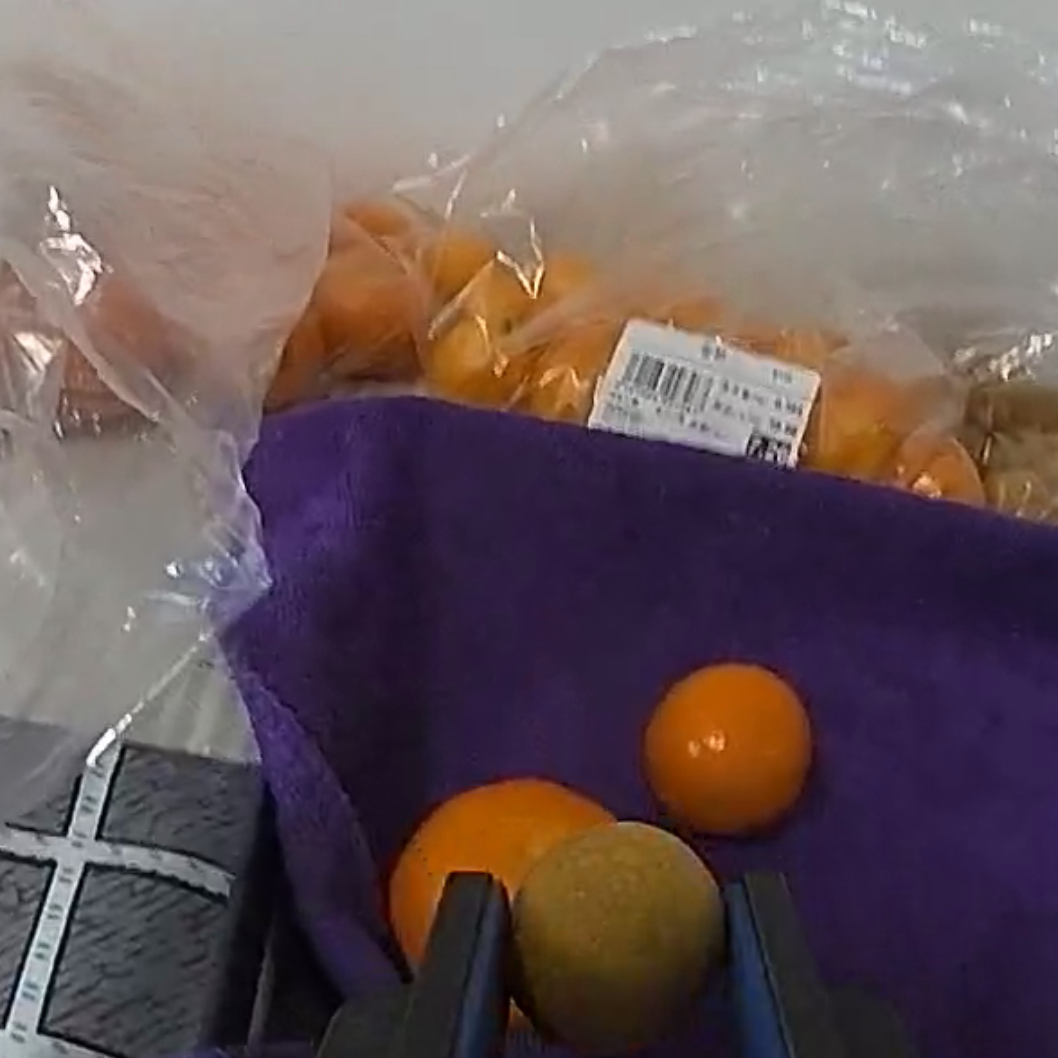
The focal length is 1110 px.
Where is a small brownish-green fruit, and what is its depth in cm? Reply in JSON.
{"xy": [614, 922], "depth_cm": 10.9}
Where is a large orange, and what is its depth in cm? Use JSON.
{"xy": [495, 824], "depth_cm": 16.2}
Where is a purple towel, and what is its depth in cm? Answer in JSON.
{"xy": [1055, 833], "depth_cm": 22.8}
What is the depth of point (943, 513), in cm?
26.1
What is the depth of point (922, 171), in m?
0.324
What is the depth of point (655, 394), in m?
0.297
